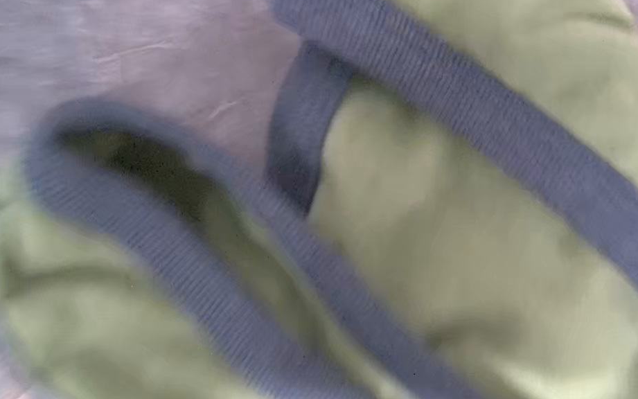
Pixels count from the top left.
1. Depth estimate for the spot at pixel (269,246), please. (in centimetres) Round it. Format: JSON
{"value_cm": 13}
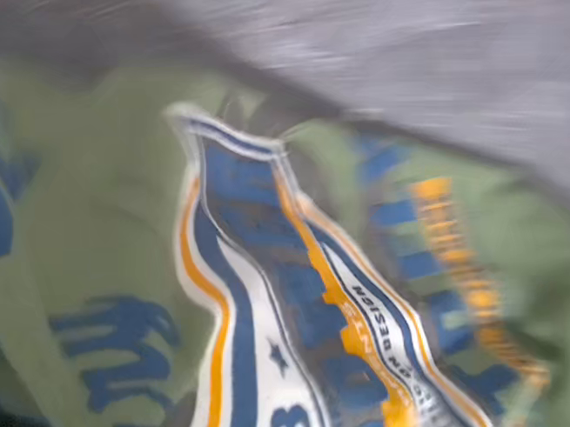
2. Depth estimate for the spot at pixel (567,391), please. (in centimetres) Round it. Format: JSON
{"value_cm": 28}
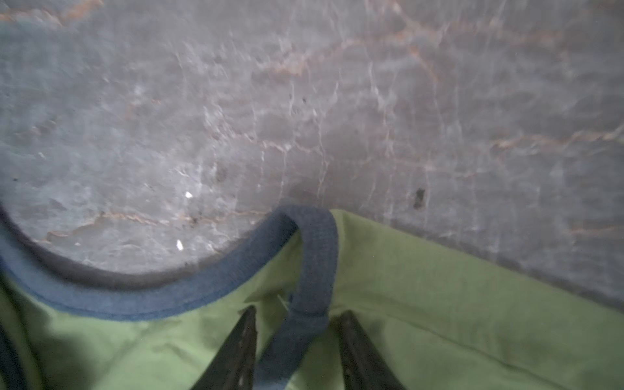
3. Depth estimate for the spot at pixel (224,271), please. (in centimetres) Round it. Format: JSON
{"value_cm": 9}
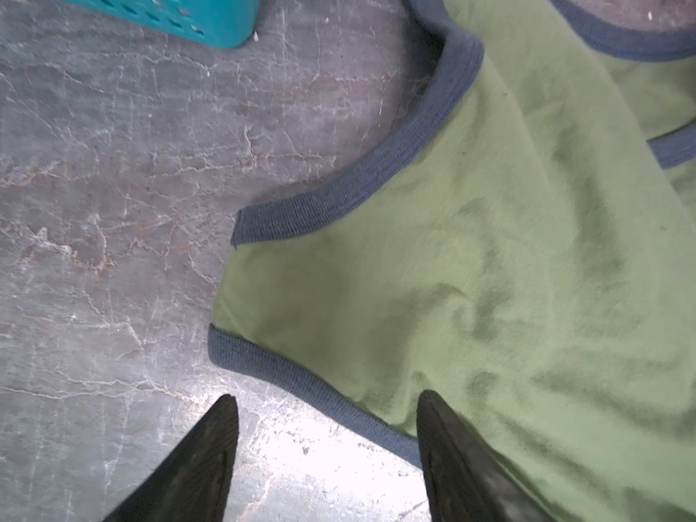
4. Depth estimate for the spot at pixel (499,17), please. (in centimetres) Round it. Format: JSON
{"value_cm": 17}
